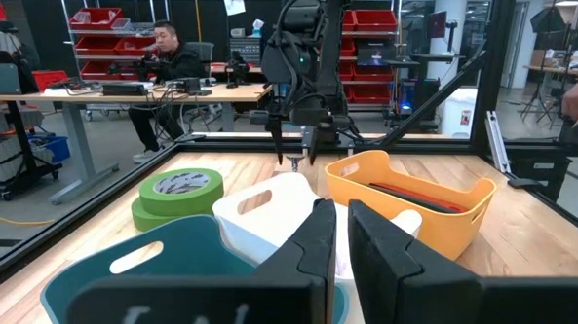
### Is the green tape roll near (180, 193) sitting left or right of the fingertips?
left

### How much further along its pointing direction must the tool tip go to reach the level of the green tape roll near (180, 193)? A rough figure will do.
31 cm

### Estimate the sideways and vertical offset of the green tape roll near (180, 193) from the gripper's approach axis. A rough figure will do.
left 20 cm / down 14 cm

